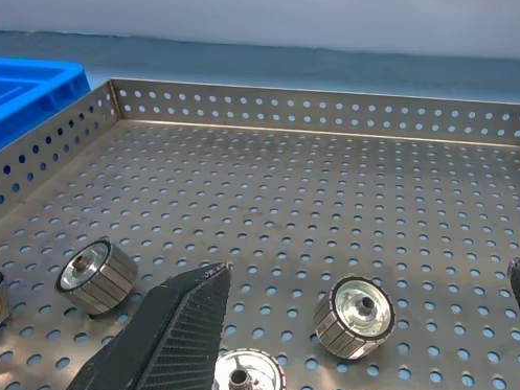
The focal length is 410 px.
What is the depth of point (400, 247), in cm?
28.1
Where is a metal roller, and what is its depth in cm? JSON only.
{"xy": [355, 318], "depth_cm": 20.1}
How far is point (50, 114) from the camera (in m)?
0.33
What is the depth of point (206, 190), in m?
0.33
